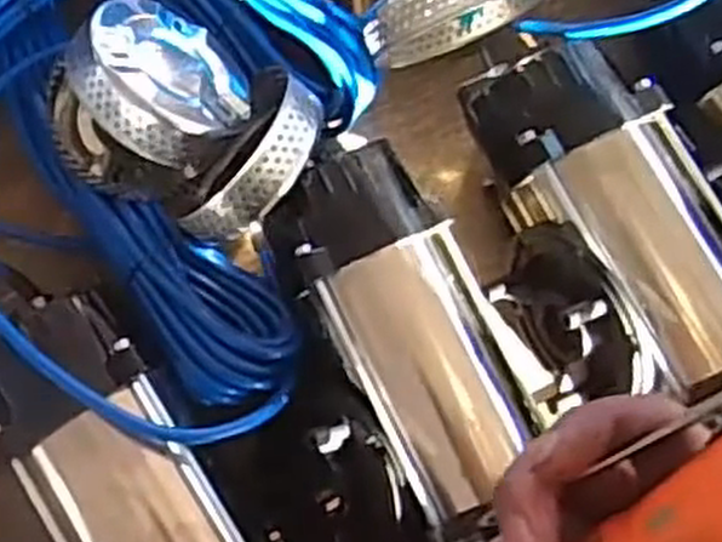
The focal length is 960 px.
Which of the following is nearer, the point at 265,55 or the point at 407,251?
the point at 407,251

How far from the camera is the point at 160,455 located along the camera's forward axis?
490 mm

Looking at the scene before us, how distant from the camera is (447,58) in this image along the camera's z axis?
2.058 feet

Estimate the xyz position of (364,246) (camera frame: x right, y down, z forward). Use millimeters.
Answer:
(1, -13, 508)

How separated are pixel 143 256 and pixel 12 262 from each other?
8.4 cm

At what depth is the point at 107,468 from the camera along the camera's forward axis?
1.606 ft

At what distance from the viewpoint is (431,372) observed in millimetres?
513

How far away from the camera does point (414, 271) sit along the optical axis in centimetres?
51.9

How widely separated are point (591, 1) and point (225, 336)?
34.2cm

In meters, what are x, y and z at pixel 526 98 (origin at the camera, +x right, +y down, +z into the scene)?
(0.090, -0.095, 0.531)

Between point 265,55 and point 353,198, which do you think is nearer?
point 353,198

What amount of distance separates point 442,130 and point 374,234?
13.7 cm

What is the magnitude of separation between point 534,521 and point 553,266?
0.942 feet

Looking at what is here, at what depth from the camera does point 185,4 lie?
58.7 cm

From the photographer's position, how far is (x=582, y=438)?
0.896 feet

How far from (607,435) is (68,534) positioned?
309mm

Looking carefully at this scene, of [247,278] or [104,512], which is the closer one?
[104,512]

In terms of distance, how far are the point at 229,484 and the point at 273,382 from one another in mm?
78

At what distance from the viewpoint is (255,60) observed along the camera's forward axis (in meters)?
0.586

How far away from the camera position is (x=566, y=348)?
0.553 metres

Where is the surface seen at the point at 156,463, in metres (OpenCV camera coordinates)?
(-0.104, 0.097, 0.492)
